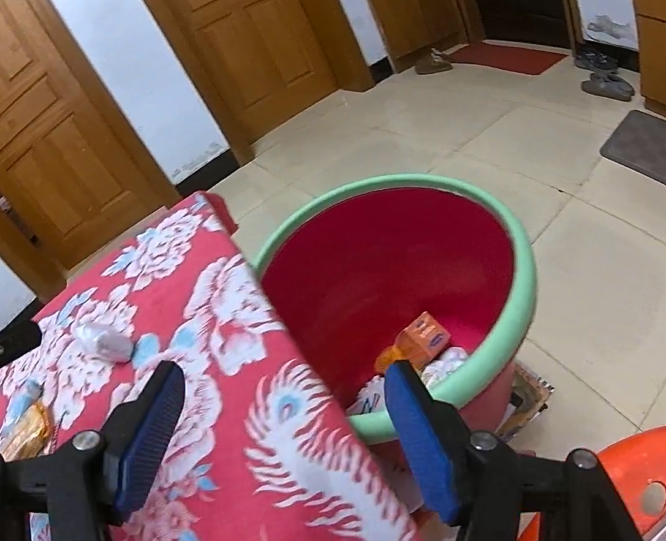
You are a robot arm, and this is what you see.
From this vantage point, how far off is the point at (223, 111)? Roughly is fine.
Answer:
About 1.73 metres
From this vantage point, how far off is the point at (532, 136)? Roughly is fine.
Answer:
About 1.22 metres
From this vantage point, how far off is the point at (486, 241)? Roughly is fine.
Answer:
About 0.31 metres
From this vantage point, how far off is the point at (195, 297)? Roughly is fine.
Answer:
About 0.31 metres
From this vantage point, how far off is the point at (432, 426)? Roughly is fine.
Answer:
About 0.09 metres
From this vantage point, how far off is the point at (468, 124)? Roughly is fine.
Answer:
About 1.42 metres
